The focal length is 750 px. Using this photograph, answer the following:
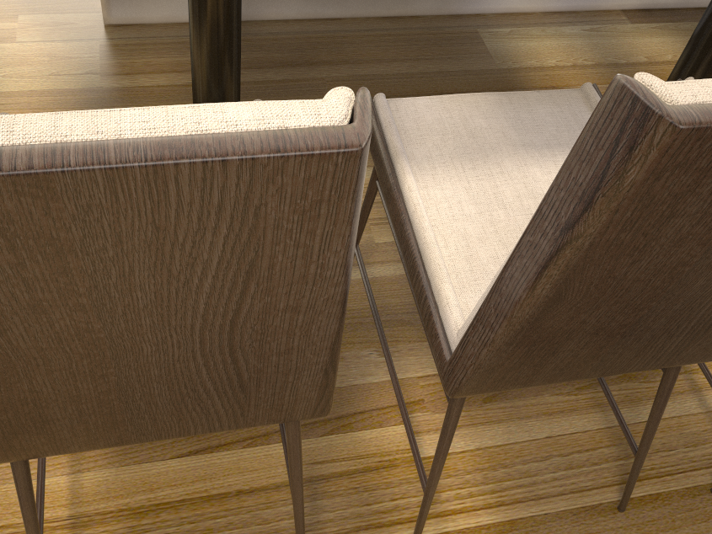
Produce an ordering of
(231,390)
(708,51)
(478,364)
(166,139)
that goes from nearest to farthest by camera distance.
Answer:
(166,139)
(231,390)
(478,364)
(708,51)

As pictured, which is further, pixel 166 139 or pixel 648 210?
pixel 648 210

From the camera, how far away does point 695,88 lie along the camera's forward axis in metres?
0.57

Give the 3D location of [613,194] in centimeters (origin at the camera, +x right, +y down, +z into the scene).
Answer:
(21, -6, 61)

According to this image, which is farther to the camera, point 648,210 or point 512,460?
point 512,460

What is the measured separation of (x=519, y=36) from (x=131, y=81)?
1.12 metres

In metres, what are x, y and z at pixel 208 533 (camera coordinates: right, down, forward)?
(-0.24, 0.43, 1.21)

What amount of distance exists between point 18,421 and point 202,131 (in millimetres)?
426

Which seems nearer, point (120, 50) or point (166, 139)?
point (166, 139)

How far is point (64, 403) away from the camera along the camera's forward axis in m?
0.72

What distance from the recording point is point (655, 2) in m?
2.35

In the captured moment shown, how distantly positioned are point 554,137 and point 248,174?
81 centimetres

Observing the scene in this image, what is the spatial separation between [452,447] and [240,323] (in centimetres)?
80

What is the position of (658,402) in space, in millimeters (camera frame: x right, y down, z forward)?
(453, 202, 1143)

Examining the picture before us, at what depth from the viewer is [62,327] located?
0.60 metres

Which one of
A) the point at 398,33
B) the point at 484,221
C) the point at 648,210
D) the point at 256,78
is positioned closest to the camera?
the point at 648,210

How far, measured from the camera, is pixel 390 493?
1.29m

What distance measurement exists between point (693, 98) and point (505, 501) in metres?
0.91

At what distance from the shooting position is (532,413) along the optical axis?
1.42 metres

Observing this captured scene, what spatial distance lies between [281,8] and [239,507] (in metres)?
1.39

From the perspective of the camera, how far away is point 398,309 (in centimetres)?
153

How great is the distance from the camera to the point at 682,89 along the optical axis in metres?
0.57

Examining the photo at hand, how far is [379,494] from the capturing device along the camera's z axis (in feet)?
4.21
